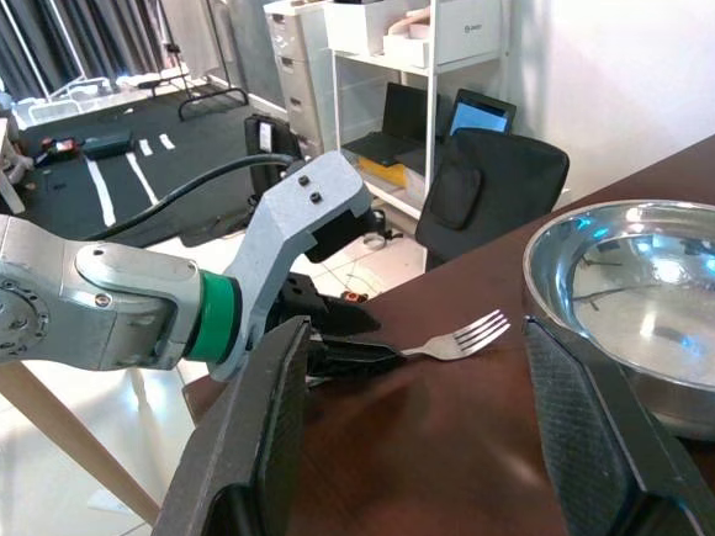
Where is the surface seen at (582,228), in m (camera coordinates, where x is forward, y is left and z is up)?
(0.294, -0.134, 0.024)

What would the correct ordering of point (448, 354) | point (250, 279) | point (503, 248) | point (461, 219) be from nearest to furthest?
1. point (250, 279)
2. point (448, 354)
3. point (503, 248)
4. point (461, 219)

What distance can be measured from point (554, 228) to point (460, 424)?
0.404ft

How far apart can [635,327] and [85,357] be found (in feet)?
0.92

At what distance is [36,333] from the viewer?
212 mm

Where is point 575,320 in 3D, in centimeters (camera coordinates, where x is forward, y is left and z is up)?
(26.3, -11.6, -2.8)

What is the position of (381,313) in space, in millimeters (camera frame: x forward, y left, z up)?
(349, -17, -32)

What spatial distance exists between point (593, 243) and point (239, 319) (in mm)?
209

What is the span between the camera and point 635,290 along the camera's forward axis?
0.29 m

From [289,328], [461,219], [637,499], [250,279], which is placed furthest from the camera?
[461,219]

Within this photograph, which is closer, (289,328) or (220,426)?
(220,426)

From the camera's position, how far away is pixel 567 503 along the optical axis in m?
0.08

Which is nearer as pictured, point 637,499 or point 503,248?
point 637,499

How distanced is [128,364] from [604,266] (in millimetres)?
265

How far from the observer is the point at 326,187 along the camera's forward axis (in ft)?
0.71

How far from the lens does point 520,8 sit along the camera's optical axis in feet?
3.60

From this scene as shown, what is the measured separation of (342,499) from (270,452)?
0.630ft

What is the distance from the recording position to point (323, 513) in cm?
23.5

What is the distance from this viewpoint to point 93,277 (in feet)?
0.71

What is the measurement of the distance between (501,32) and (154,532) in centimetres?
134.1

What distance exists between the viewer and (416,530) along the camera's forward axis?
22.4 cm

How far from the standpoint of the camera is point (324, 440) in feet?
0.88

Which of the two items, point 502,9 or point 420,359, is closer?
point 420,359
